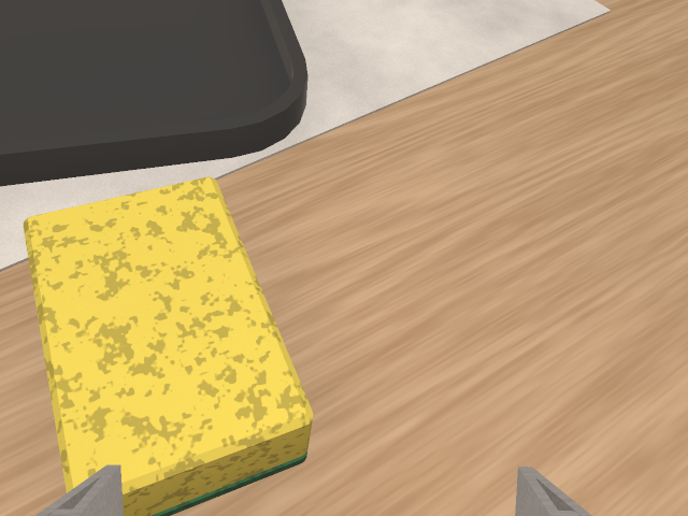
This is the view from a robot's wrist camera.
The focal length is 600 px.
Is the gripper lined up with the sponge at <162, 348> to within 30 mm?
Options: Yes | No
No
find the forward offset of the sponge at <162, 348> from the fingertips along the gripper's pointing direction
Options: 38 mm | 17 mm | 25 mm
38 mm
Seen from my wrist camera, is the spot at <301, 345> above or below my line, and how far? (Unit: mm)
8 mm up.
Distance of the spot at <209, 79> from the gripper fingertips?
Options: 58 mm | 399 mm | 210 mm | 111 mm
210 mm
